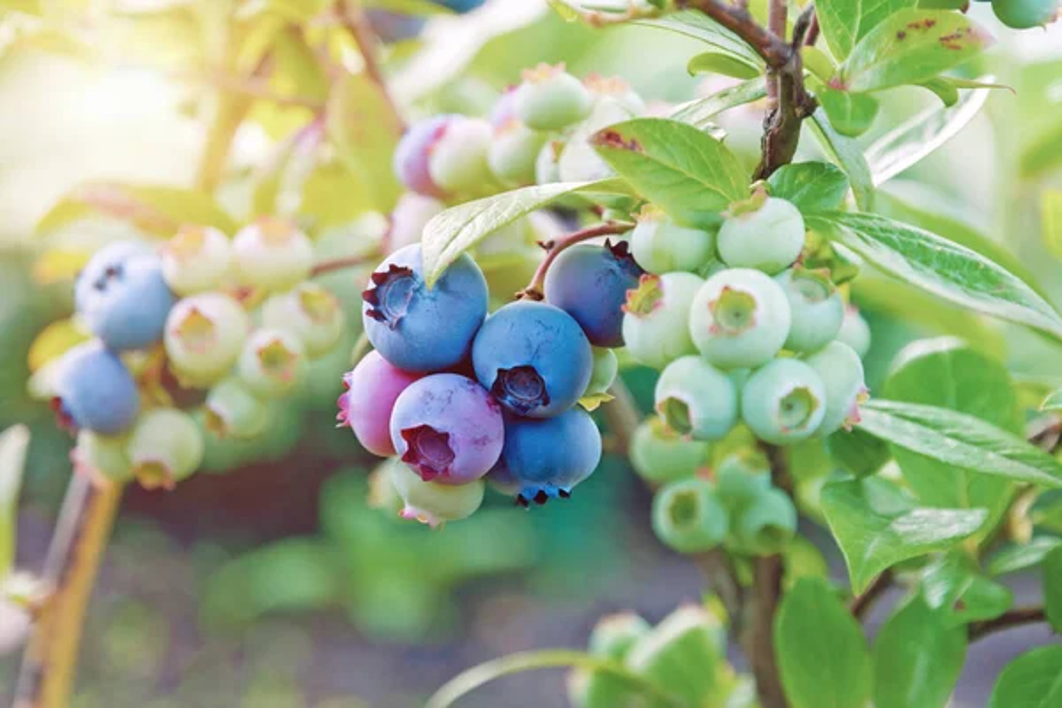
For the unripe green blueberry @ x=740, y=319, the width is 0.013 m.
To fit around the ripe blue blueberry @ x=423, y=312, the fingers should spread 0.016 m.
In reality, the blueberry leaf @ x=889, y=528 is 0.015 m wide.
